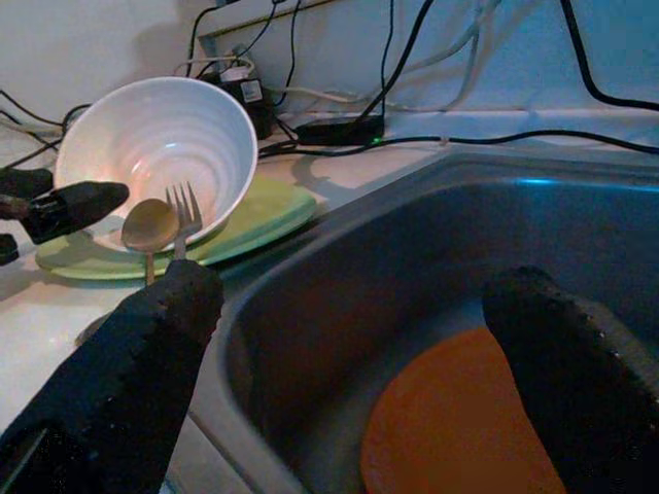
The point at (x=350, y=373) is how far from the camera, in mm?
Roughly 362 millimeters
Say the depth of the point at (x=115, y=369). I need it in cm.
Roughly 6 centimeters
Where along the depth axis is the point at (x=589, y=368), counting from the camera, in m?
Roughly 0.07 meters
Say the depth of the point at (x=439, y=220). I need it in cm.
Roughly 39 centimeters
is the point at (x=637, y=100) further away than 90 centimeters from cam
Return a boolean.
False
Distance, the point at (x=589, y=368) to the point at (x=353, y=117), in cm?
Roughly 58 centimeters
